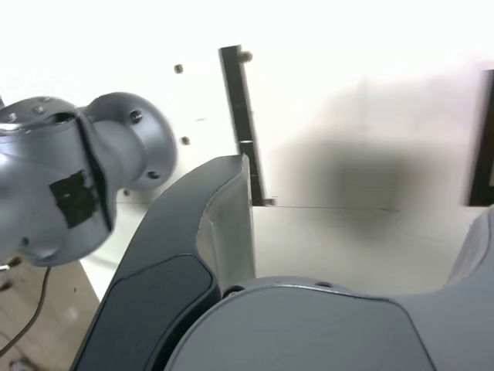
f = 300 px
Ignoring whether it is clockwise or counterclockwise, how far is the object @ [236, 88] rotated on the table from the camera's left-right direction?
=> 80°.
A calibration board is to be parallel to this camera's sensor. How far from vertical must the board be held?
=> 58°.
